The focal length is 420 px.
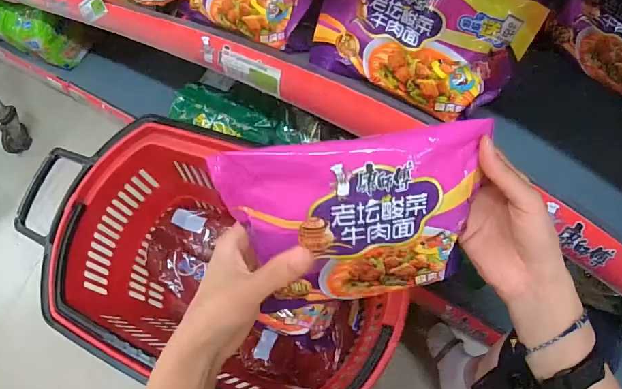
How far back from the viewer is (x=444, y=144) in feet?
0.869

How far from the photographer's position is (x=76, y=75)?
33.45 inches

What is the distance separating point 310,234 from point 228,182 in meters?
0.065

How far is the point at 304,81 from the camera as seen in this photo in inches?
16.65

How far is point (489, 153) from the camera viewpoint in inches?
10.73

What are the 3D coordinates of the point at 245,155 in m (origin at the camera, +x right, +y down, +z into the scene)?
(-0.040, -0.024, 0.256)

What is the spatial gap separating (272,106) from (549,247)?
43.2 centimetres

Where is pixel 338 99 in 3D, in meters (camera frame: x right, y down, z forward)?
(0.028, -0.095, 0.412)

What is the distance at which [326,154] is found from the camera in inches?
10.12

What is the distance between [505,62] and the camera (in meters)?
0.332

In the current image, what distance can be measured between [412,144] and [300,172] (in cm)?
7.3

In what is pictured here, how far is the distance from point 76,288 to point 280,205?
414mm

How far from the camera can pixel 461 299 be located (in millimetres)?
605

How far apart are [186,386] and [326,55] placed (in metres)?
0.322

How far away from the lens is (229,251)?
0.986ft

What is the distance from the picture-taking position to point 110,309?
57.4 centimetres

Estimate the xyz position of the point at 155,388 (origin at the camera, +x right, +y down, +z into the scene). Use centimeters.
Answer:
(-11.5, 14.4, 27.3)
